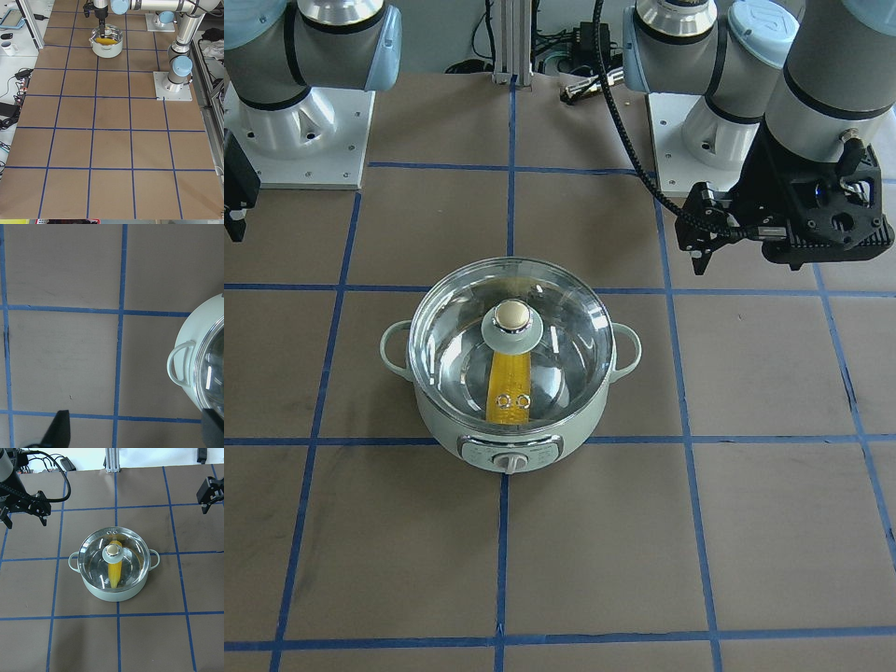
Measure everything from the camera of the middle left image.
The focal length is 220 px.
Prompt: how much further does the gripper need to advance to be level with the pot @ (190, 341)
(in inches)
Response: 7.2

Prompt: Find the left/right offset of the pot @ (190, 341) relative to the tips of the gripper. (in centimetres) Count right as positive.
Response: +10.3

